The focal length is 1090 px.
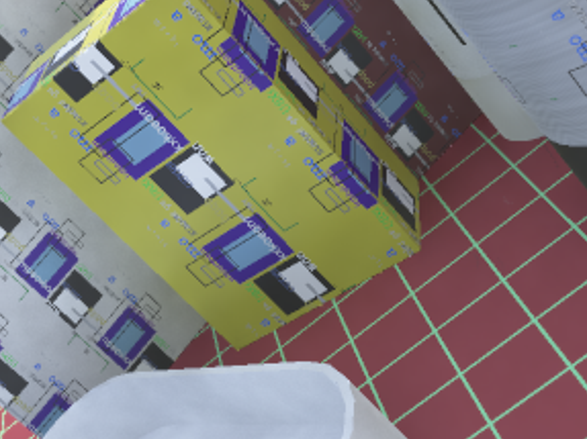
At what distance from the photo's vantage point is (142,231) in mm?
512

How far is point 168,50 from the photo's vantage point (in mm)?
458

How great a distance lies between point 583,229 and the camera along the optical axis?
1.457 ft

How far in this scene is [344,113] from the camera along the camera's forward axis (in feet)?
1.70

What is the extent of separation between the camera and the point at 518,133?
51.8 centimetres

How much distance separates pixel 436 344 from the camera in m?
0.45

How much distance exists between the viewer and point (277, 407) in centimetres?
46.2

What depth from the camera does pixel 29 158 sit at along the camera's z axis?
0.54 m
